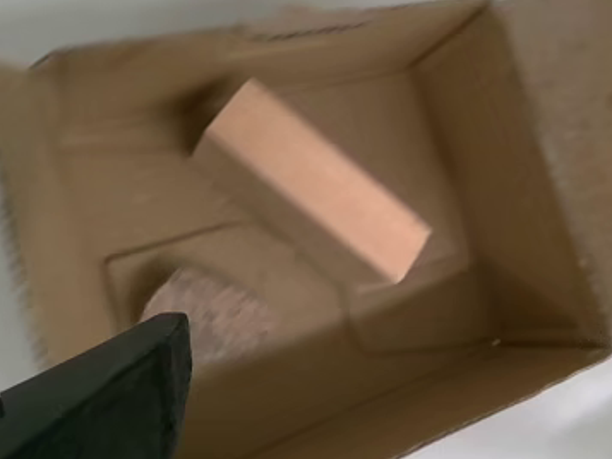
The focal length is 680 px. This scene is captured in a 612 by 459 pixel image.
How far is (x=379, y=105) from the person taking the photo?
0.433m

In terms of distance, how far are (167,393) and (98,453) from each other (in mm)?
19

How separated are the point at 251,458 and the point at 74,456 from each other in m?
0.312

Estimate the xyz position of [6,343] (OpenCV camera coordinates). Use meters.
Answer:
(-0.150, 0.057, 0.350)

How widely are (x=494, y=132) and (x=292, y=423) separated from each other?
0.665ft

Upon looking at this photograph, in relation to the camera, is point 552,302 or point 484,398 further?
point 552,302

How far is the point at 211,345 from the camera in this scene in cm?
35.7

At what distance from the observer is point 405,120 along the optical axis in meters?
0.438

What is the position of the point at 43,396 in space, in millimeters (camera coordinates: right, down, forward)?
(-29, 19, 77)

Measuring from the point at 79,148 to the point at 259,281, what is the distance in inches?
4.74

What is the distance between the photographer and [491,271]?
0.426 m

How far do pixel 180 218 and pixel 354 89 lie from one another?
0.138 meters

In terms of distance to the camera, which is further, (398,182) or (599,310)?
(398,182)

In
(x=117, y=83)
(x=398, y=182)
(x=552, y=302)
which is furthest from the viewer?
(x=398, y=182)

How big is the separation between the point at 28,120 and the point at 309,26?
12.4 cm

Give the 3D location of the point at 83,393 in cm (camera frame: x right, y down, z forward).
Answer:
(-2.5, 1.8, 7.8)

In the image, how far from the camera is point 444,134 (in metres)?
0.433

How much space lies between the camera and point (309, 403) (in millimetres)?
389

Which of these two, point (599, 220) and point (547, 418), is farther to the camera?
point (547, 418)

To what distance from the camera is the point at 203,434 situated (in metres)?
0.368

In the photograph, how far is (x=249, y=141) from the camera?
1.103 feet

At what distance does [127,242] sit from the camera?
14.52 inches

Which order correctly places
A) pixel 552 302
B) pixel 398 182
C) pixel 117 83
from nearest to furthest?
pixel 117 83, pixel 552 302, pixel 398 182
